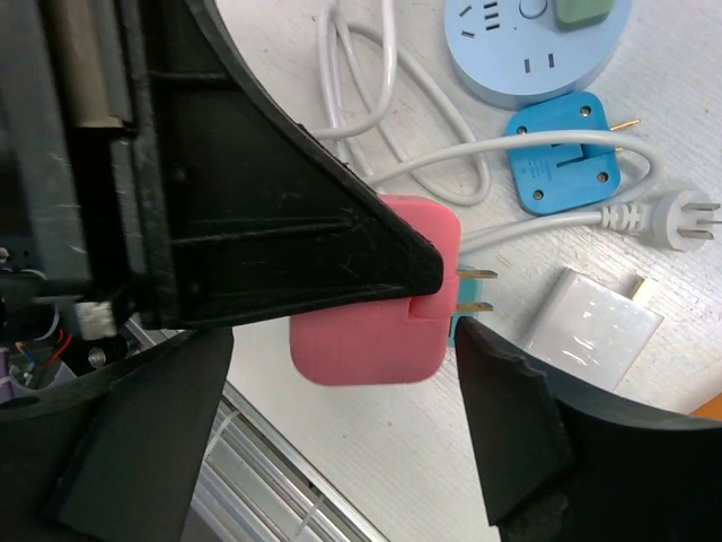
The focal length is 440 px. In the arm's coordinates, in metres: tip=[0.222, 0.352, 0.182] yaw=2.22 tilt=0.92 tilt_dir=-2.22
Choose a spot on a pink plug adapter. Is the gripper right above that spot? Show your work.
Pink plug adapter: pixel (389, 341)
Where the gripper would land: (342, 326)
Error right in the image ≈ 0.015 m
Error up in the image ≈ -0.005 m
Image right, in the arm's axes = (cos(yaw), sin(yaw)) = (cos(2.22), sin(2.22)) = (-0.605, 0.797)
Image up, in the arm's axes = (-sin(yaw), cos(yaw)) = (-0.797, -0.605)
Move = error right × image right + error up × image up = 0.015 × (-0.605, 0.797) + (-0.005) × (-0.797, -0.605) = (-0.005, 0.015) m
Goal = tip + move = (0.222, 0.352) + (-0.005, 0.015) = (0.217, 0.367) m
Length of the move = √((-0.005)² + 0.015²) = 0.016 m
Lined up (within 0.02 m)? 0.016 < 0.02, so yes
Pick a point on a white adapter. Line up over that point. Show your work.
White adapter: pixel (590, 332)
Where the gripper would land: (342, 326)
Error right in the image ≈ 0.094 m
Error up in the image ≈ -0.015 m
Image right, in the arm's axes = (cos(yaw), sin(yaw)) = (cos(2.22), sin(2.22)) = (-0.605, 0.797)
Image up, in the arm's axes = (-sin(yaw), cos(yaw)) = (-0.797, -0.605)
Move = error right × image right + error up × image up = 0.094 × (-0.605, 0.797) + (-0.015) × (-0.797, -0.605) = (-0.045, 0.084) m
Goal = tip + move = (0.222, 0.352) + (-0.045, 0.084) = (0.177, 0.436) m
Length of the move = √((-0.045)² + 0.084²) = 0.095 m
Lined up before moving (within 0.02 m)? 0.095 ≥ 0.02, so no
